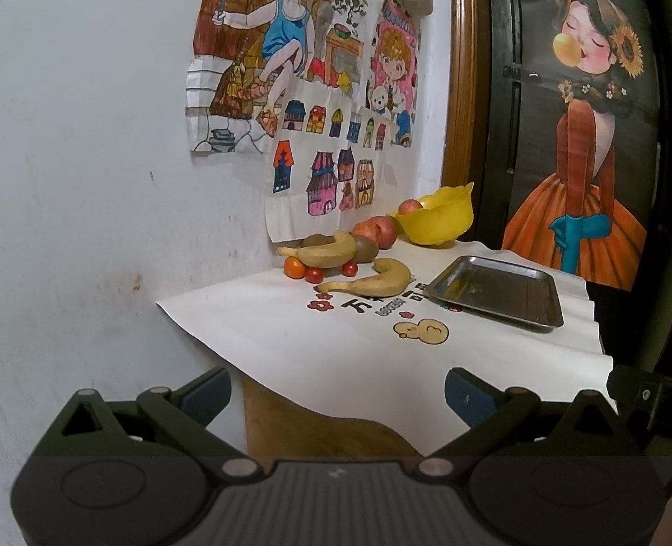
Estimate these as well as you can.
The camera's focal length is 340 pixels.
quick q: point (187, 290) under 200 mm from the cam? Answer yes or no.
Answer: no
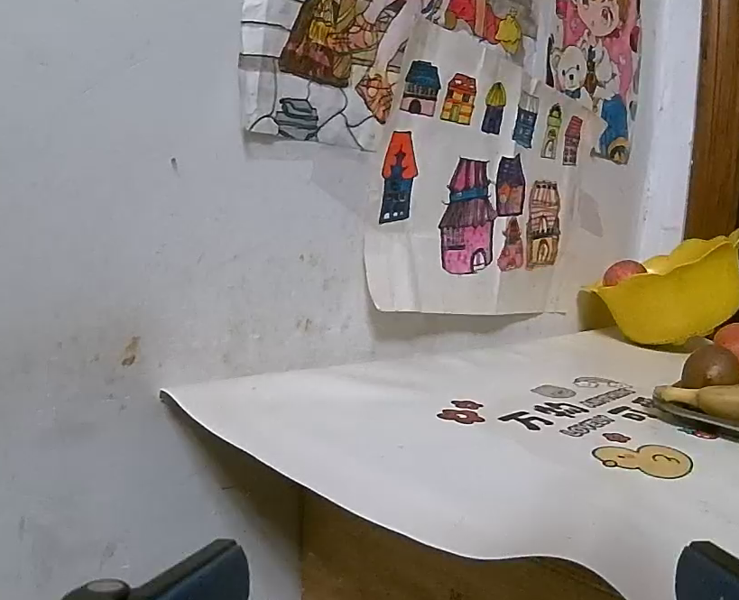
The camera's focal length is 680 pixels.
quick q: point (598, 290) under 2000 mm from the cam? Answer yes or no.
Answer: yes
